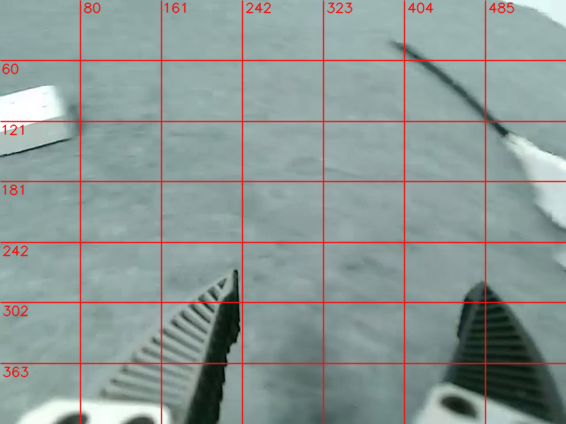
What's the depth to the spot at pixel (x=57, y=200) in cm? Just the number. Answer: 17.4
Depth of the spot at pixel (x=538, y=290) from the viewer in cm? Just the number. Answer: 17.7
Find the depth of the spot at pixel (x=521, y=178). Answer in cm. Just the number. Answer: 20.2
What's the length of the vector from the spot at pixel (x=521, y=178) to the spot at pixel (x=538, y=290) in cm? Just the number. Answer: 5.8
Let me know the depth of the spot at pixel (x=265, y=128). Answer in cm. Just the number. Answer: 20.4
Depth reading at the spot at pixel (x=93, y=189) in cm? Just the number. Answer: 17.8
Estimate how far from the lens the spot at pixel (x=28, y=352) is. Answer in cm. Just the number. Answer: 14.7
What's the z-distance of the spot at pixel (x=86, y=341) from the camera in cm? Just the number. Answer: 15.1
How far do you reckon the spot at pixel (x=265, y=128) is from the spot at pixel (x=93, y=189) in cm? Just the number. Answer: 8.6
